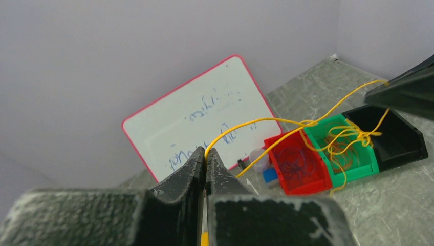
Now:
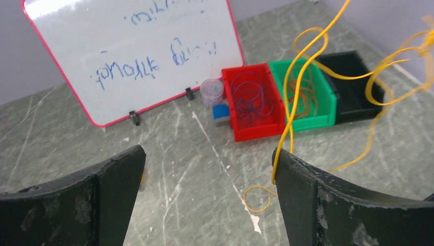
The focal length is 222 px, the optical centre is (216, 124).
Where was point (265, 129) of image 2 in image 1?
[313, 186]
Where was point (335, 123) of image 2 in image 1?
[380, 170]
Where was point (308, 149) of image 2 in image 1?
[360, 199]
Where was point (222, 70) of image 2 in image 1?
[265, 140]
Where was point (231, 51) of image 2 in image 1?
[268, 123]
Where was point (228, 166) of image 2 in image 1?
hidden
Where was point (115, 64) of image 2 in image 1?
[181, 152]
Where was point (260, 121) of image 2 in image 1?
[307, 178]
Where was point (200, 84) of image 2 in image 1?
[248, 155]
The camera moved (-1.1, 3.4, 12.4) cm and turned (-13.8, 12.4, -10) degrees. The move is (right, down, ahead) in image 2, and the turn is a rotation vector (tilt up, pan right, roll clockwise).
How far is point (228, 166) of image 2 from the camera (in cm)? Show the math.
Same point in image 1: hidden, so can't triangulate
Depth by eye ≈ 50.7 cm
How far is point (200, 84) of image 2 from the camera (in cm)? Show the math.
Same point in image 1: (248, 155)
Lens distortion: small
Without the rotation = (248, 155) rotated by (13.8, -12.4, 10) degrees = (199, 102)
Parallax in y = 102 - 84 = 18 px
Pixels from centre = 102 - 124 = -22 px
Depth = (focal length · move down - pixels from centre · move ahead) / parallax = (222 · 3.4 - (-22) · 12.4) / 18 = (754.8 - (-272.8)) / 18 = 1027.6 / 18 = 57.1 cm
